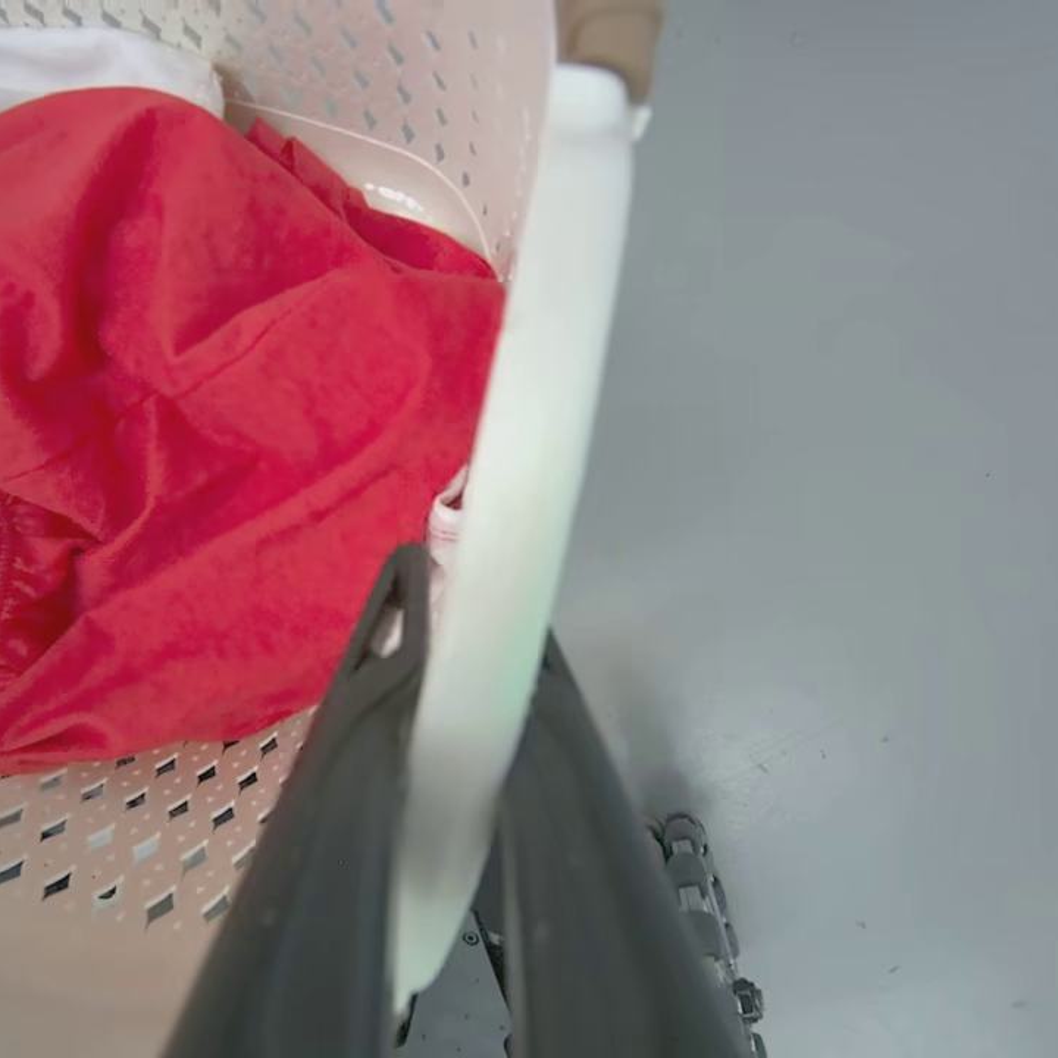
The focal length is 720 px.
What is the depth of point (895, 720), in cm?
41.6
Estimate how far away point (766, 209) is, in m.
0.39
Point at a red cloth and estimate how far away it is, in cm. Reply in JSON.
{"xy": [159, 347], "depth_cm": 19.5}
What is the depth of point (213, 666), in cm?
19.0
